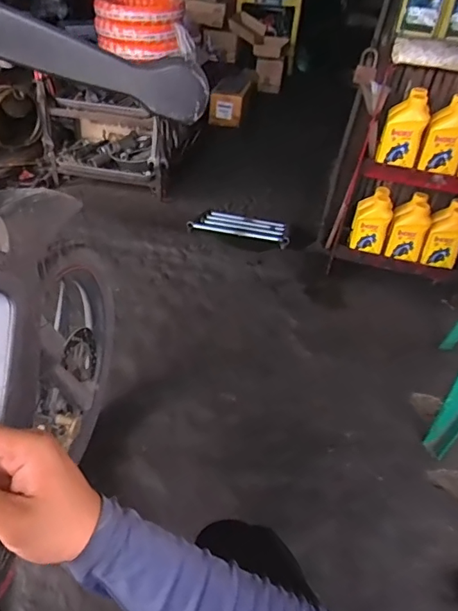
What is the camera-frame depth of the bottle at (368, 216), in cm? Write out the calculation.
Edges: (381, 185), (363, 252)
Physical span across the line of sight ≈ 22.6 cm
Span in the image = sqrt((381 - 363)^2 + (252 - 185)^2) = 69 px
Focal length ≈ 480 px
Distance from the camera = focal length * physical span / span in the image = 480 * 22.6 / 69 = 157.2 cm
